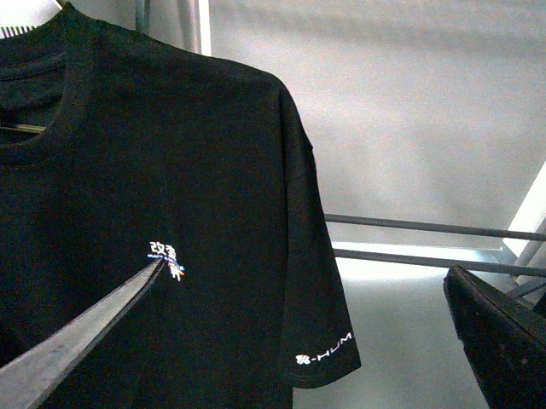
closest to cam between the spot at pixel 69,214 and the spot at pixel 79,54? Comparing how far the spot at pixel 69,214 and the spot at pixel 79,54 are from the camera, the nearer is the spot at pixel 79,54.
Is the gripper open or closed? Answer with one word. Open
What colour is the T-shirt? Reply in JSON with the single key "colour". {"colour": "black"}
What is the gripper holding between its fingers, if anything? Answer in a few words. Nothing at all
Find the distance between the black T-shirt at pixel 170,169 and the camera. In camera coordinates, the black T-shirt at pixel 170,169 has a depth of 274 millimetres.
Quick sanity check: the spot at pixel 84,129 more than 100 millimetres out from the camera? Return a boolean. True
